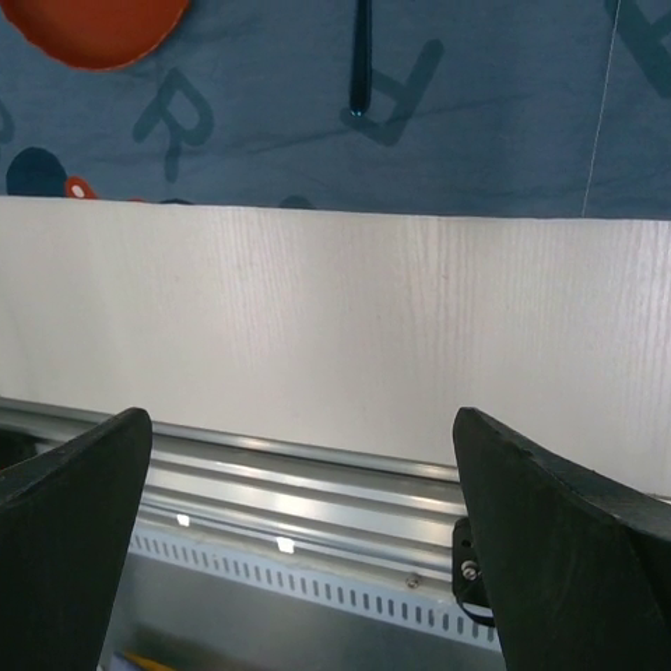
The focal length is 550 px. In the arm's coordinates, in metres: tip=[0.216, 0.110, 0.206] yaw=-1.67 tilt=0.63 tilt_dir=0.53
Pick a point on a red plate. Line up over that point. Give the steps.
Red plate: pixel (85, 34)
Going straight down, the gripper lands at: (436, 261)
Gap right in the image ≈ -0.229 m
Gap up in the image ≈ 0.125 m
Image right, in the arm's axes = (cos(yaw), sin(yaw)) = (cos(-1.67), sin(-1.67)) = (-0.099, -0.995)
Image up, in the arm's axes = (-sin(yaw), cos(yaw)) = (0.995, -0.099)
Move = gap right · image right + gap up · image up = -0.229 · (-0.099, -0.995) + 0.125 · (0.995, -0.099) = (0.147, 0.215) m
Target = tip + move = (0.216, 0.110) + (0.147, 0.215) = (0.363, 0.325) m
Length of the move = √(0.147² + 0.215²) = 0.260 m
Lined up already (within 0.02 m)? 0.260 ≥ 0.02, so no
